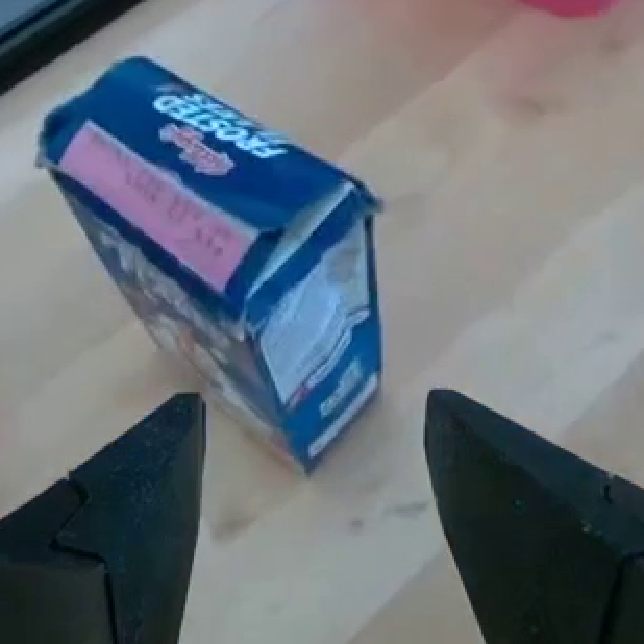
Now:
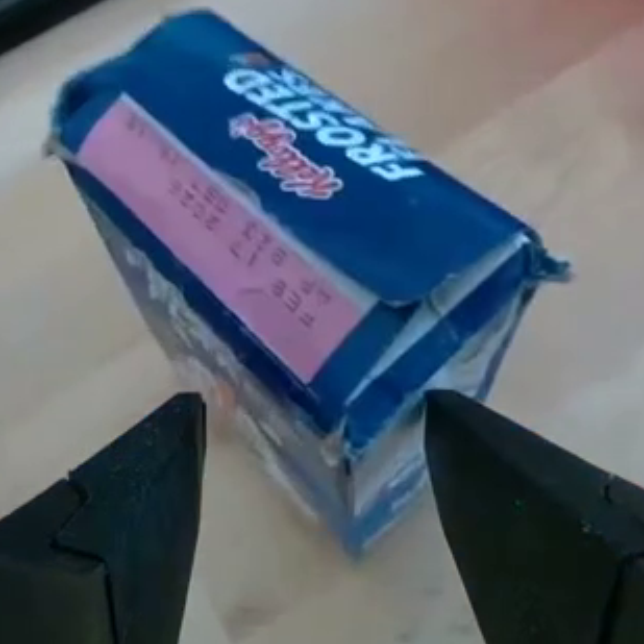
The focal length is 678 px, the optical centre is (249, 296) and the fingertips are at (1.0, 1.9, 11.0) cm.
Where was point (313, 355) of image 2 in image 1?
[224, 272]
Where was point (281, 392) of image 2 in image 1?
[209, 303]
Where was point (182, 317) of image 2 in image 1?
[146, 278]
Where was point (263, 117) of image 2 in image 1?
[181, 126]
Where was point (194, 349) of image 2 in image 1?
[159, 304]
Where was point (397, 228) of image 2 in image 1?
[268, 187]
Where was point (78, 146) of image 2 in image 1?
[59, 159]
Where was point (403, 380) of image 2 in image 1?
[283, 282]
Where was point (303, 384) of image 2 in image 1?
[220, 293]
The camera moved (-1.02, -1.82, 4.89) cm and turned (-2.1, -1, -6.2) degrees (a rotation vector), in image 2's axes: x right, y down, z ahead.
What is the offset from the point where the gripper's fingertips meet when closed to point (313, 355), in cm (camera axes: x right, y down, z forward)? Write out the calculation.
In image 1: (224, 272)
Lens distortion: small
Corrected for the turn = (224, 272) rotated by (2.1, 1, 6.2) degrees = (240, 245)
Parallax in y = 245 - 355 = -110 px
Pixels from centre = 245 - 296 = -51 px
Depth = (focal length * move down - pixels from centre * move ahead) / parallax = (678 * (-1.82) - (-51) * 4.89) / (-110) = (-1233.96 - (-249.39)) / (-110) = -984.57 / (-110) = 9.0 cm
Right of the camera = (x - centre x) * depth / focal length = (313 - 249) * 9.0 / 678 = 0.8 cm
Down from the camera = (y - centre y) * depth / focal length = (355 - 296) * 9.0 / 678 = 0.8 cm
From the fingertips = (right, down, depth) - fingertips = (0.8, 0.8, 9.0) - (1.0, 1.9, 11.0) = (-0.2, -1.1, -2.0) cm
Between the fingers? maybe
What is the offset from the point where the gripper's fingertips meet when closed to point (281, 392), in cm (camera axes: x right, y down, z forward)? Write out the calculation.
In image 1: (209, 303)
Lens distortion: small
Corrected for the turn = (209, 303) rotated by (2.1, 1, 6.2) degrees = (222, 274)
Parallax in y = 274 - 392 = -118 px
Pixels from centre = 274 - 296 = -22 px
Depth = (focal length * move down - pixels from centre * move ahead) / parallax = (678 * (-1.82) - (-22) * 4.89) / (-118) = (-1233.96 - (-107.58)) / (-118) = -1126.38 / (-118) = 9.5 cm
Right of the camera = (x - centre x) * depth / focal length = (281 - 249) * 9.5 / 678 = 0.4 cm
Down from the camera = (y - centre y) * depth / focal length = (392 - 296) * 9.5 / 678 = 1.3 cm
From the fingertips = (right, down, depth) - fingertips = (0.4, 1.3, 9.5) - (1.0, 1.9, 11.0) = (-0.6, -0.6, -1.5) cm
Between the fingers? maybe
